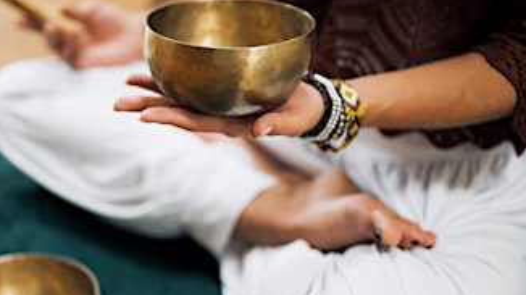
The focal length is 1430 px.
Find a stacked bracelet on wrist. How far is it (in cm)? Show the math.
Location: (334, 113)
Opposite edges: (333, 81), (336, 150)
Size in pixels = √((336 − 333)² + (150 − 81)²) = 69 px
Real size ≈ 6.0 cm
Depth = focal length × real size / size in pixels = 1430 × 6.0 / 69 = 124.3 cm
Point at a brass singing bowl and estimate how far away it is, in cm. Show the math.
Location: (228, 54)
Opposite edges: (146, 54), (312, 52)
Size in pixels = √((312 − 146)² + (54 − 52)²) = 166 px
Real size ≈ 13.8 cm
Depth = focal length × real size / size in pixels = 1430 × 13.8 / 166 = 118.9 cm
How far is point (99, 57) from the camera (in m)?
1.59
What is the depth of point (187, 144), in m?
1.47
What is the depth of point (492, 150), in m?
1.34
